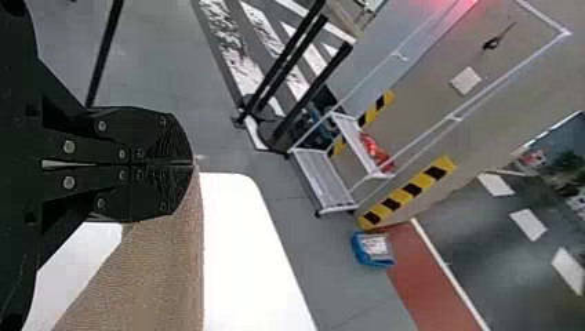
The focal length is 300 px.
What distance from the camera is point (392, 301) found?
1.98 meters

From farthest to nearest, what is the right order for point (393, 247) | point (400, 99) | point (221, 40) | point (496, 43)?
point (221, 40), point (393, 247), point (400, 99), point (496, 43)

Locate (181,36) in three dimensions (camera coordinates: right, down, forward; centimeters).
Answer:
(-95.5, -109.9, 255.3)

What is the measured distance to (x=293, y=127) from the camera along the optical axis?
2.62 m

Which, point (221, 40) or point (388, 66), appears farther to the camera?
point (221, 40)

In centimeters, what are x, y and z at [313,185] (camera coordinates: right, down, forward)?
(15.3, 15.3, 215.1)

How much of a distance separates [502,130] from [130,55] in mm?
2391

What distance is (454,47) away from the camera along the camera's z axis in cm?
187.1

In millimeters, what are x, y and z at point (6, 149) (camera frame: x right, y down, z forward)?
(-86, -4, 89)

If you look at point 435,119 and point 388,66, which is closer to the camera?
point 435,119

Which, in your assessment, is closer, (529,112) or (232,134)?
(529,112)

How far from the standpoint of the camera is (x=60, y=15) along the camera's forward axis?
180.5 cm

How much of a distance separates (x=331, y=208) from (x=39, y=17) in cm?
211.9

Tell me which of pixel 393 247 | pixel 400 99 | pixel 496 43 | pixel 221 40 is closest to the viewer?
pixel 496 43

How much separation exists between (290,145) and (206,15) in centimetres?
182.7

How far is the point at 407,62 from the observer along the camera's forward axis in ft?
6.87

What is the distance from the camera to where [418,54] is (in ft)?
6.66

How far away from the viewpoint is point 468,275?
2.91m

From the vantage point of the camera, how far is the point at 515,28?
1.64m

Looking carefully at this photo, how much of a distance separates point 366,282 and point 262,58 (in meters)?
2.49

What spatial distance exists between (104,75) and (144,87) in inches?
8.73

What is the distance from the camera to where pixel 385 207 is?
2176 millimetres

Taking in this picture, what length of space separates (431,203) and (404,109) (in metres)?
0.95
